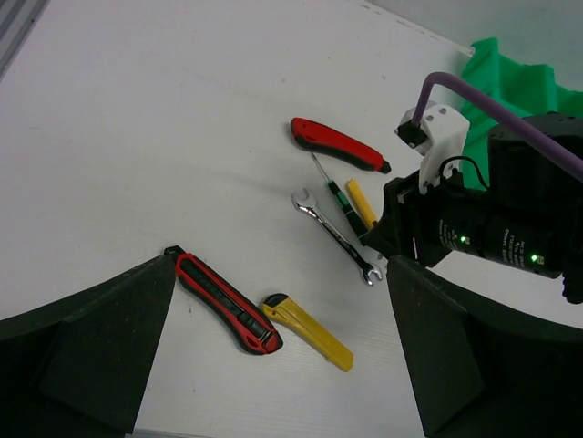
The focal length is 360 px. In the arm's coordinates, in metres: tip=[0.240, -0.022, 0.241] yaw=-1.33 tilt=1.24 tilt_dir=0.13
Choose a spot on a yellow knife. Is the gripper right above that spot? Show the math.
Yellow knife: pixel (280, 307)
Going straight down, the gripper lands at: (216, 314)
Offset right in the picture ≈ 0.067 m
Offset up in the picture ≈ 0.008 m
Picture right, in the arm's axes = (cos(yaw), sin(yaw)) = (cos(-1.33), sin(-1.33)) = (0.238, -0.971)
Picture up, in the arm's axes = (-sin(yaw), cos(yaw)) = (0.971, 0.238)
Move = offset right × picture right + offset up × picture up = 0.067 × (0.238, -0.971) + 0.008 × (0.971, 0.238) = (0.024, -0.063) m
Target = tip + move = (0.240, -0.022) + (0.024, -0.063) = (0.264, -0.085) m
Distance to move = √(0.024² + (-0.063)²) = 0.067 m
Lined up (within 0.02 m)? 0.067 ≥ 0.02, so no
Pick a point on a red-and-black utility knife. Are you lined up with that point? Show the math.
Red-and-black utility knife: pixel (258, 337)
Going straight down, the gripper lands at: (216, 314)
Offset right in the picture ≈ 0.043 m
Offset up in the picture ≈ -0.022 m
Picture right, in the arm's axes = (cos(yaw), sin(yaw)) = (cos(-1.33), sin(-1.33)) = (0.238, -0.971)
Picture up, in the arm's axes = (-sin(yaw), cos(yaw)) = (0.971, 0.238)
Move = offset right × picture right + offset up × picture up = 0.043 × (0.238, -0.971) + (-0.022) × (0.971, 0.238) = (-0.011, -0.047) m
Target = tip + move = (0.240, -0.022) + (-0.011, -0.047) = (0.229, -0.069) m
Distance to move = √((-0.011)² + (-0.047)²) = 0.048 m
Lined up (within 0.02 m)? 0.048 ≥ 0.02, so no
